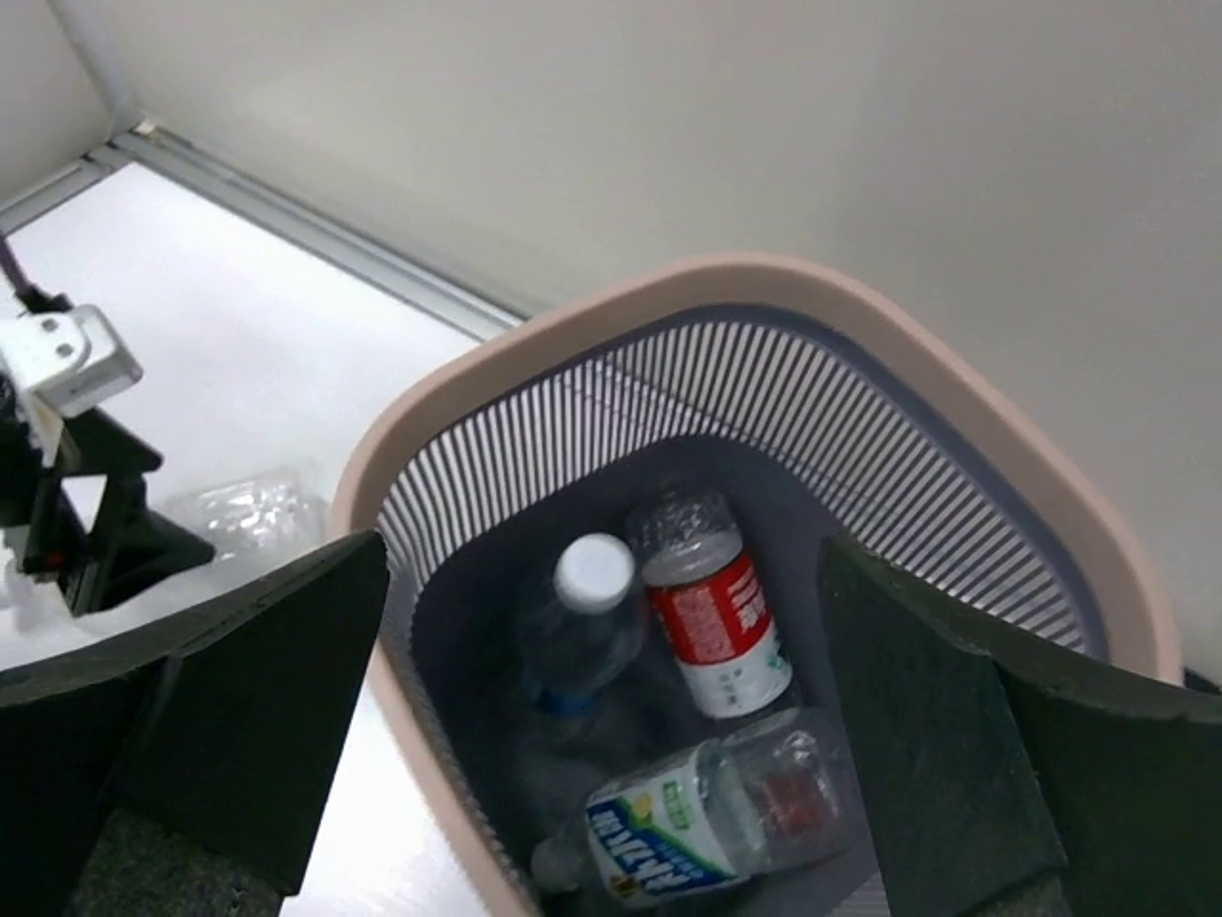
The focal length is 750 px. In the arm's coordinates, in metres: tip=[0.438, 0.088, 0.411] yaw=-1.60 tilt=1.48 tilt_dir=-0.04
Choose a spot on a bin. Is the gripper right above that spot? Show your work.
Bin: pixel (764, 287)
Where the gripper would land: (556, 835)
Gap right in the picture ≈ 0.074 m
Gap up in the picture ≈ 0.179 m
Picture right, in the arm's axes = (cos(yaw), sin(yaw)) = (cos(-1.60), sin(-1.60)) = (-0.029, -1.000)
Picture up, in the arm's axes = (-sin(yaw), cos(yaw)) = (1.000, -0.029)
Move = gap right × picture right + gap up × picture up = 0.074 × (-0.029, -1.000) + 0.179 × (1.000, -0.029) = (0.177, -0.079) m
Goal = tip + move = (0.438, 0.088) + (0.177, -0.079) = (0.615, 0.009) m
Length of the move = √(0.177² + (-0.079)²) = 0.194 m
Lined up (within 0.02 m)? 0.194 ≥ 0.02, so no
